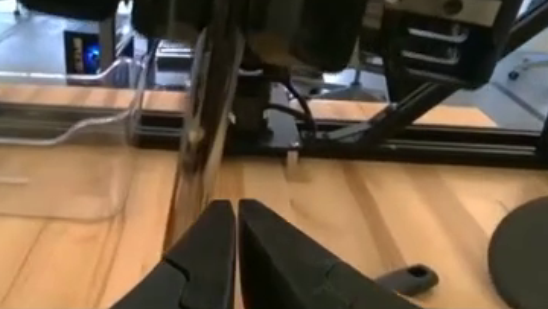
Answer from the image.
Estimate depth: point <19, 203>. 418 mm
Camera distance of point <445, 47>? 197 mm
I need the actual distance from point <445, 47> to point <19, 203>, not the on-screen one. 378 mm
Check if point <533, 95> is closer to camera than point <195, 17>. no
Quick check: how far is point <195, 17> from point <515, 236>? 385 mm
If you measured straight from point <525, 87> to point <533, 95> with a ruler, what would you get? 125 mm
Quick one: depth of point <515, 236>? 426 mm
